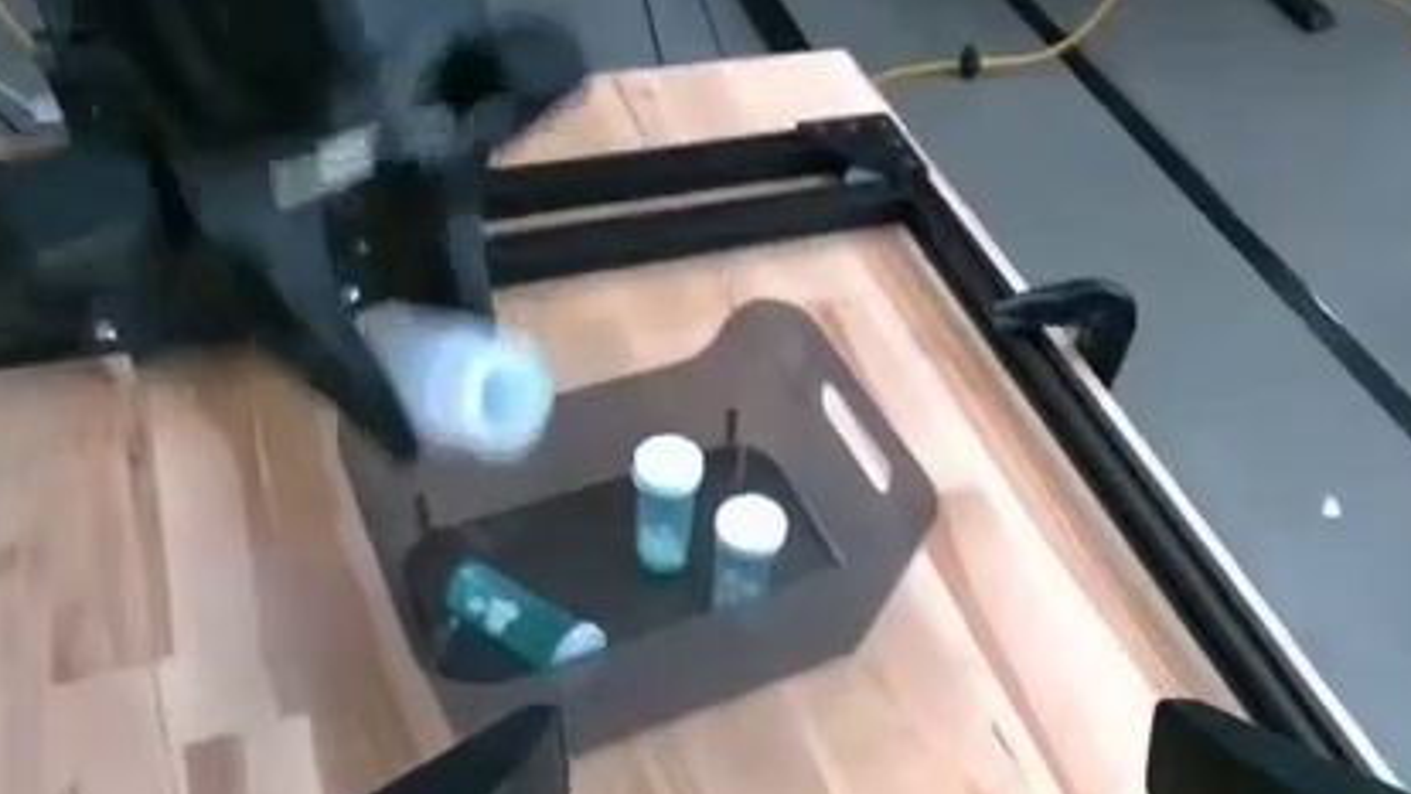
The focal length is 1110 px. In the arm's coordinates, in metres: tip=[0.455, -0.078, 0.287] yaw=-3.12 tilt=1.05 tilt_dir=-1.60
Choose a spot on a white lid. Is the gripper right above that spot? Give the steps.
White lid: pixel (751, 516)
Where the gripper would land: below the image
Error right in the image ≈ 0.002 m
Error up in the image ≈ 0.217 m
Image right, in the arm's axes = (cos(yaw), sin(yaw)) = (cos(-3.12), sin(-3.12)) = (-1.000, -0.022)
Image up, in the arm's axes = (-sin(yaw), cos(yaw)) = (0.022, -1.000)
Move = error right · image right + error up · image up = 0.002 · (-1.000, -0.022) + 0.217 · (0.022, -1.000) = (0.003, -0.217) m
New position = tip + move = (0.455, -0.078) + (0.003, -0.217) = (0.458, -0.295) m
Length of the move = √(0.003² + (-0.217)²) = 0.217 m
Lined up (within 0.02 m)? 0.217 ≥ 0.02, so no
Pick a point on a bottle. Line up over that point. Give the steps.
Bottle: pixel (666, 454)
Where the gripper would land: below the image
Error right in the image ≈ -0.032 m
Error up in the image ≈ 0.245 m
Image right, in the arm's axes = (cos(yaw), sin(yaw)) = (cos(-3.12), sin(-3.12)) = (-1.000, -0.022)
Image up, in the arm's axes = (-sin(yaw), cos(yaw)) = (0.022, -1.000)
Move = error right · image right + error up · image up = -0.032 · (-1.000, -0.022) + 0.245 · (0.022, -1.000) = (0.037, -0.244) m
New position = tip + move = (0.455, -0.078) + (0.037, -0.244) = (0.492, -0.322) m
Length of the move = √(0.037² + (-0.244)²) = 0.247 m
Lined up before the move (within 0.02 m)? 0.247 ≥ 0.02, so no
